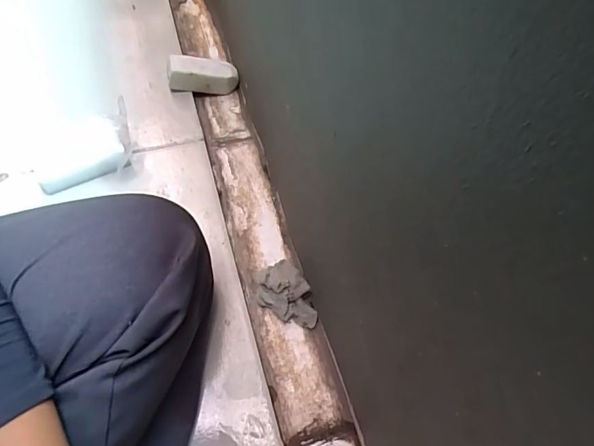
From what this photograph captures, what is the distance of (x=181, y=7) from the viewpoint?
2.420ft

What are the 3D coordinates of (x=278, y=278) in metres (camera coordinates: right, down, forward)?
(-0.021, 0.060, 0.470)

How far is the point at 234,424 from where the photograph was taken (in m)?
0.420

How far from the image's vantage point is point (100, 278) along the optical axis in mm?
327

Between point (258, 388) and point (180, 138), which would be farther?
point (180, 138)

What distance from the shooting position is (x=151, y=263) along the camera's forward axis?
34.9 centimetres

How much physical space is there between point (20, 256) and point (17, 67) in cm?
51.1

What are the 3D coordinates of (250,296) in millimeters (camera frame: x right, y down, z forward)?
(-53, 84, 491)

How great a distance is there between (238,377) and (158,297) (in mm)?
149

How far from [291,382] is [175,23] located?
59.0 cm

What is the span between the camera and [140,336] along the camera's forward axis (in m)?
0.329

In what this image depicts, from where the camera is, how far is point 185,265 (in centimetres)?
35.7

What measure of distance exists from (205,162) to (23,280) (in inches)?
11.09

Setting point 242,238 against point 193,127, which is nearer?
point 242,238

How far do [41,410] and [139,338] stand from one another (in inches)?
2.87

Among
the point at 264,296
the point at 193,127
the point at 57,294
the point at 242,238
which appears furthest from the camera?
the point at 193,127

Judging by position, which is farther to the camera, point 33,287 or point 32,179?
point 32,179

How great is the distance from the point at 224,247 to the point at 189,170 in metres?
0.119

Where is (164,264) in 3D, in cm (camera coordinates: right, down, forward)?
(-10.8, 3.3, 35.3)

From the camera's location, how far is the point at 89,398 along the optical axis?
318mm

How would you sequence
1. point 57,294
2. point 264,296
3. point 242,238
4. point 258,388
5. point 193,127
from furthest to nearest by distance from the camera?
1. point 193,127
2. point 242,238
3. point 264,296
4. point 258,388
5. point 57,294

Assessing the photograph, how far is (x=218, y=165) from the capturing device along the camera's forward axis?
58.7cm

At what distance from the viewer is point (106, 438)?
0.326 m
